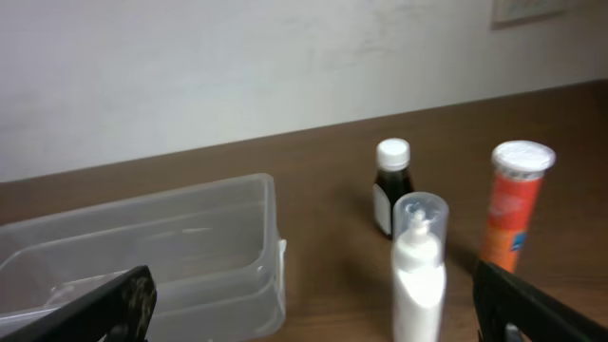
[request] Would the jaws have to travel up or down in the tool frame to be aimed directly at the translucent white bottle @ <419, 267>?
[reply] down
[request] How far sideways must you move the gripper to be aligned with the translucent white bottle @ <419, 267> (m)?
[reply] right: 0.070
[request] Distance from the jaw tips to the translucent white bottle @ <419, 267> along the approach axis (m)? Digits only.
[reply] 0.071
